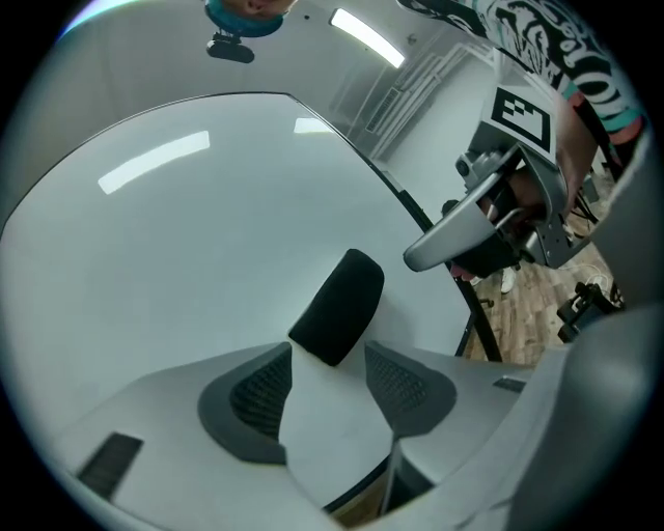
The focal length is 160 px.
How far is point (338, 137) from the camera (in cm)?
33.1
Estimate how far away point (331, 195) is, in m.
0.228
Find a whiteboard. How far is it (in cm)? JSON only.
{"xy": [186, 239], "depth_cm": 12.8}
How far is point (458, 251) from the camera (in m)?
0.101
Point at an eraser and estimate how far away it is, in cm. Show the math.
Location: (338, 307)
Edges: (319, 290), (367, 325)
Size in pixels = √((367 − 319)² + (325 − 290)²) = 59 px
Actual size ≈ 5.2 cm
Distance from the camera = focal length × actual size / size in pixels = 160 × 5.2 / 59 = 14.1 cm
